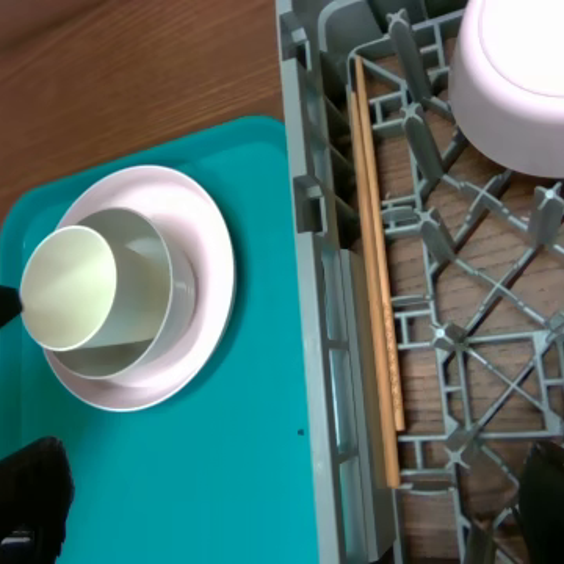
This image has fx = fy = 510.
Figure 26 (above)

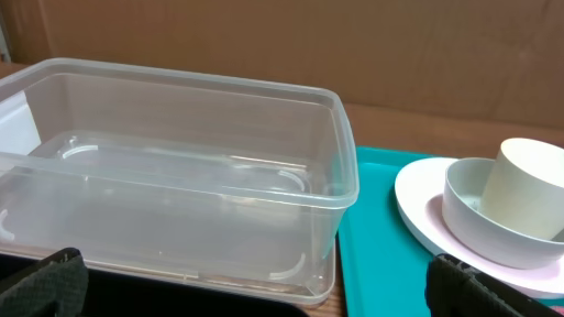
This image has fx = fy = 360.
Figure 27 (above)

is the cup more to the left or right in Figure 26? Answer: Left
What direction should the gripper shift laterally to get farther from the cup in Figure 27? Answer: Left
